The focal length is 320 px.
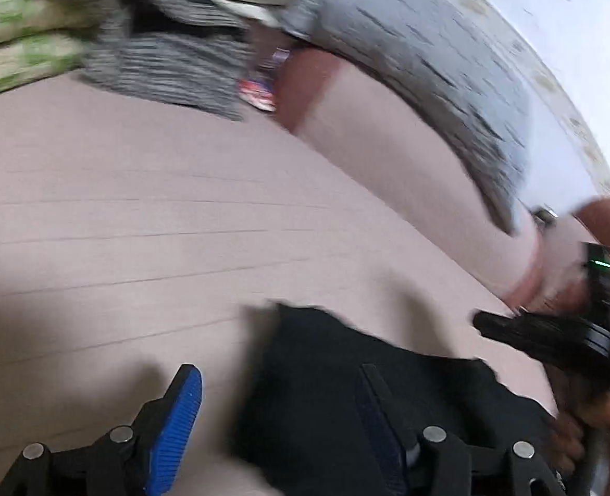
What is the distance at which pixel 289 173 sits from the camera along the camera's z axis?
1.305 feet

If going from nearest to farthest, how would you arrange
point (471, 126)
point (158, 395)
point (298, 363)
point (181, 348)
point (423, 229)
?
point (158, 395)
point (181, 348)
point (298, 363)
point (471, 126)
point (423, 229)

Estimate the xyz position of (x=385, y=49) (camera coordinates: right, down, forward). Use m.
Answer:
(0.154, -0.371, 0.502)

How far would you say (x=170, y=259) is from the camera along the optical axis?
7.47 inches

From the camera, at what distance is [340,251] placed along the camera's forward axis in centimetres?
33.1

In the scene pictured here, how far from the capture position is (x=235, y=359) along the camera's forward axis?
6.62 inches

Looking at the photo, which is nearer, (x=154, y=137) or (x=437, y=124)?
(x=154, y=137)

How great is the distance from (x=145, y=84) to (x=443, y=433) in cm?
43.2

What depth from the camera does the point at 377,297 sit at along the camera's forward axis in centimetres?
31.4

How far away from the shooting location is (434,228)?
634 mm

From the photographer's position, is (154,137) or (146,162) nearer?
(146,162)

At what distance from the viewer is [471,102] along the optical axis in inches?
20.31

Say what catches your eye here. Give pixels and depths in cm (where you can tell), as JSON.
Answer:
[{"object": "black pants", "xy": [354, 423]}, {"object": "pink bed sheet", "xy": [73, 249], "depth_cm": 14.6}]

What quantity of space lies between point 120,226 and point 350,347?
6.85 inches

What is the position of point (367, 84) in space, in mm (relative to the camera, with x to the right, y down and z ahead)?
(123, -315, 550)

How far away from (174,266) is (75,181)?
10.0 centimetres

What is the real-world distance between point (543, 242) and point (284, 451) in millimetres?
1025

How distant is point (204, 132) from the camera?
0.347 m
